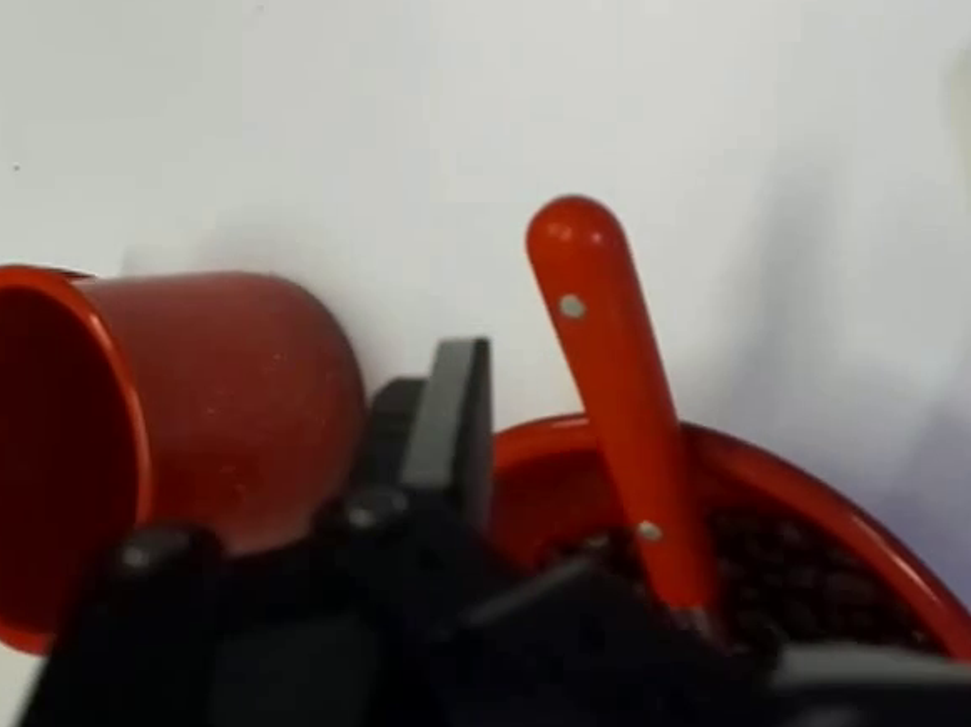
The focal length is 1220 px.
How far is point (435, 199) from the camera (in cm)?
32.4
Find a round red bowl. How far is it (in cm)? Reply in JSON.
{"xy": [557, 507], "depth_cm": 29.0}
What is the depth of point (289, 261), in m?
0.352
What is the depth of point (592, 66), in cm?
29.8
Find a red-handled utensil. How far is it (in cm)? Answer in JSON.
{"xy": [579, 239], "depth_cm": 20.0}
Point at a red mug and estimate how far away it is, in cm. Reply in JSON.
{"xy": [132, 398], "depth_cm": 27.3}
